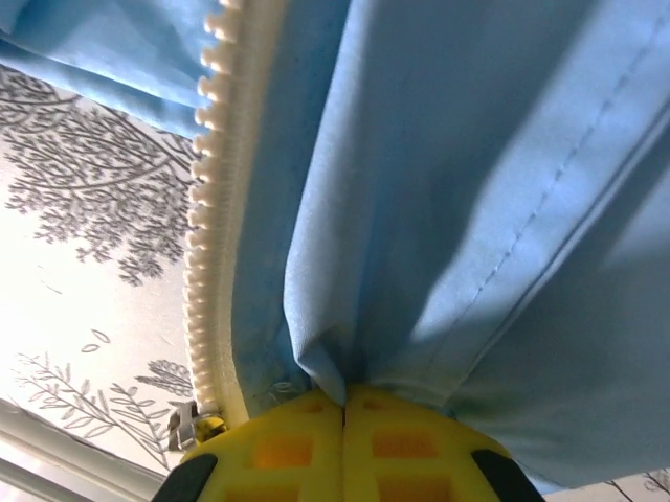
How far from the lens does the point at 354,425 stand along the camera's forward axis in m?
0.072

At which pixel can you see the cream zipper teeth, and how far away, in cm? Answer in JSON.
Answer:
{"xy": [210, 208], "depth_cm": 7.3}

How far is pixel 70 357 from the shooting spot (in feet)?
0.339

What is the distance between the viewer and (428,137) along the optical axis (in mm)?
73

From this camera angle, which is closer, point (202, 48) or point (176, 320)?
point (202, 48)

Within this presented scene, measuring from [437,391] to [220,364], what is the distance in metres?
0.047

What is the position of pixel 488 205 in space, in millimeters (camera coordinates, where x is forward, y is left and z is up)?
(75, -28, 8)

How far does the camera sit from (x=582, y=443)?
9.0 cm

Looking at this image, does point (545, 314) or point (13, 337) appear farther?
point (13, 337)

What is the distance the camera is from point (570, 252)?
75 millimetres

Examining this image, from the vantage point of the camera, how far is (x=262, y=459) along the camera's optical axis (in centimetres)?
6.6

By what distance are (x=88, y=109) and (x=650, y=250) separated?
0.109 m

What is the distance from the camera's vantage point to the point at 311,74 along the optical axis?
0.068 meters

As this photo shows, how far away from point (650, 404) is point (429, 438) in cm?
5.3

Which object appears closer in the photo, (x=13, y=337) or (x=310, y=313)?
(x=310, y=313)

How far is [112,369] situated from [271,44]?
0.088 m

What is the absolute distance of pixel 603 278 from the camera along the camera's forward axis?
0.078m

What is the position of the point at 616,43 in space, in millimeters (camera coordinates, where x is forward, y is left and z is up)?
(63, -43, 32)
